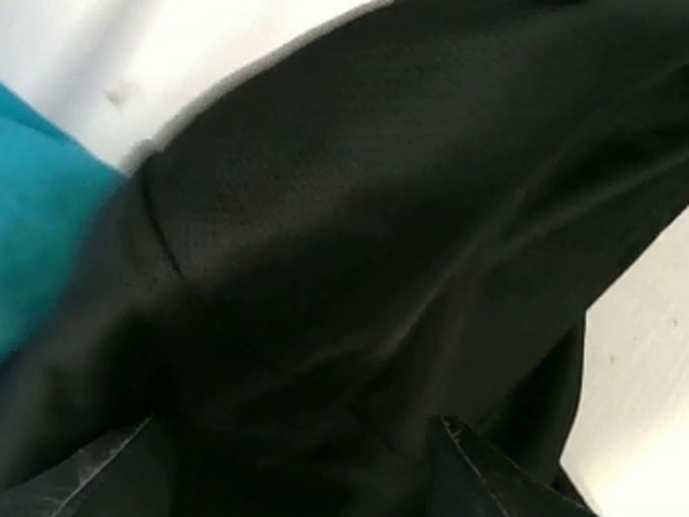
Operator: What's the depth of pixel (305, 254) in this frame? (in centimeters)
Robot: Around 13.8 cm.
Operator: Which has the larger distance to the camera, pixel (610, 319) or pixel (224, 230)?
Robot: Pixel (610, 319).
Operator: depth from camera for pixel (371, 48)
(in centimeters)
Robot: Around 14.1 cm.
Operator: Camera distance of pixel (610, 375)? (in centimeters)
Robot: Around 39.2 cm.
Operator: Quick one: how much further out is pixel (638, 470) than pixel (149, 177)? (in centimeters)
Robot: Around 23.7 cm.
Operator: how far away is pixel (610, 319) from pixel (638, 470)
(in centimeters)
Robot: Around 7.7 cm.
